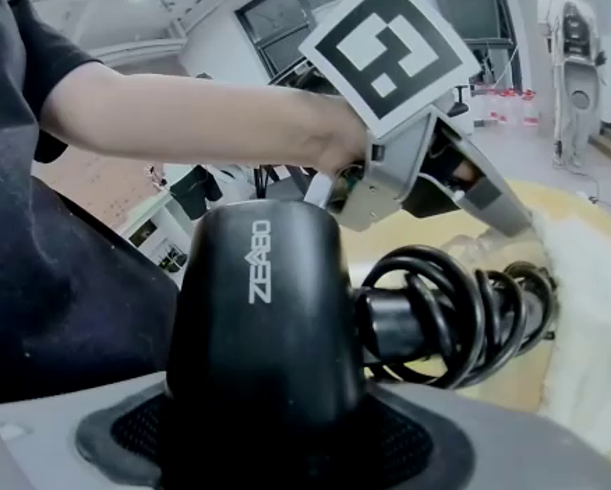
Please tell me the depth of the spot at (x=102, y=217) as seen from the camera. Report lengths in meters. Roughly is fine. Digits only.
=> 1.7
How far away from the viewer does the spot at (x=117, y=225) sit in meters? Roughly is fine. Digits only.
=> 1.8
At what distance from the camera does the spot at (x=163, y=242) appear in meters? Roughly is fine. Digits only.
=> 2.1
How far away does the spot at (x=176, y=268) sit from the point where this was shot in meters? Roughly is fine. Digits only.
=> 2.1
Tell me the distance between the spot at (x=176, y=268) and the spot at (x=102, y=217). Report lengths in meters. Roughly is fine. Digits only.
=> 1.0
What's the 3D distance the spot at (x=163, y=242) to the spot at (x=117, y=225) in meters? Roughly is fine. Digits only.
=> 0.6
